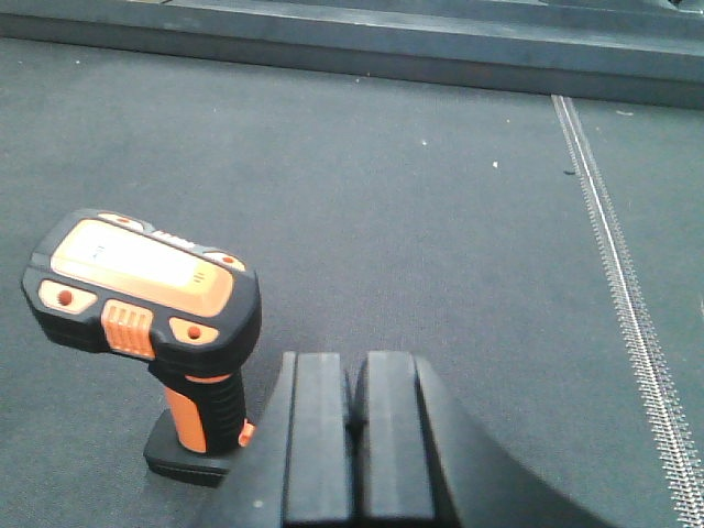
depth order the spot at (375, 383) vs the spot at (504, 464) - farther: spot at (375, 383)
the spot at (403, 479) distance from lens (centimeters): 8
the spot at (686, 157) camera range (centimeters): 68
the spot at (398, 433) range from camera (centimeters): 9
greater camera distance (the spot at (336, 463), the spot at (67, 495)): spot at (67, 495)
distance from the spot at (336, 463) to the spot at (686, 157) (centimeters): 74
